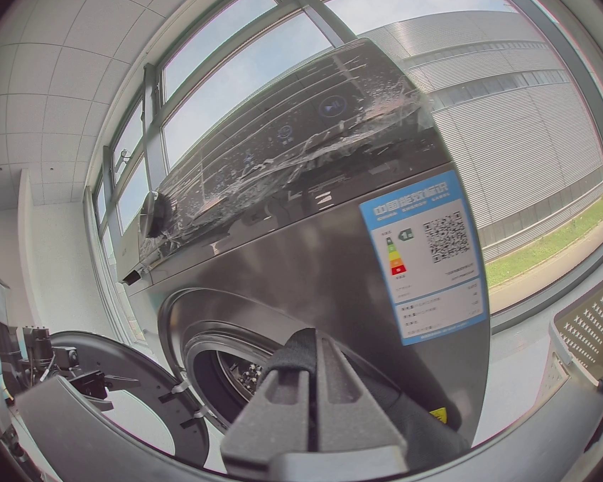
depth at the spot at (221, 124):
15.2 centimetres
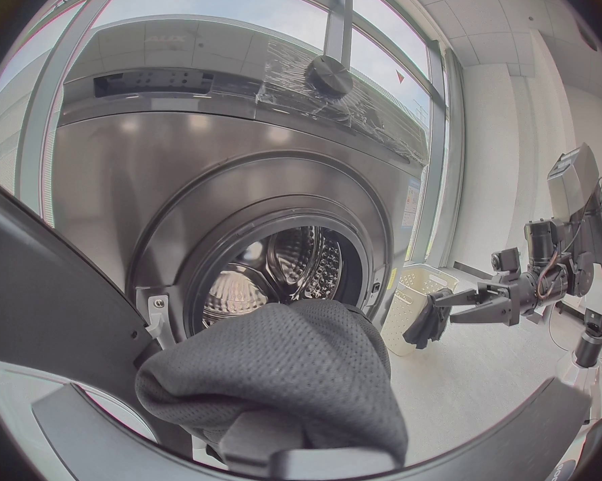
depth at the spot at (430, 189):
154.4 centimetres
